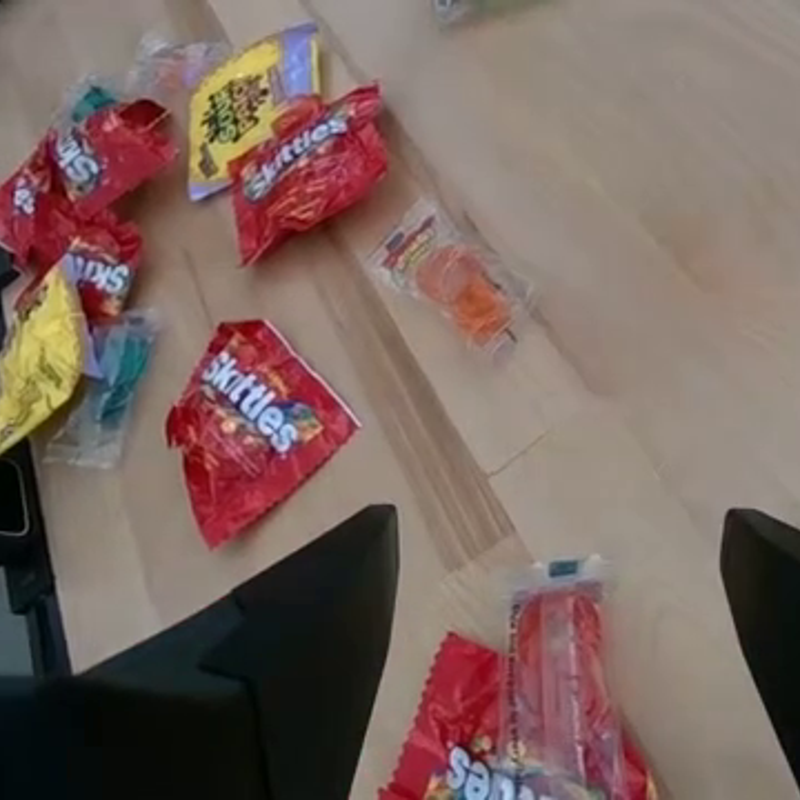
- lateral correction for the red candy packet at x=263, y=423: Left
- the yellow packet at x=41, y=363 camera distance: 31.7 centimeters
- end effector lateral offset to the yellow packet at x=41, y=363: 21.2 centimeters left
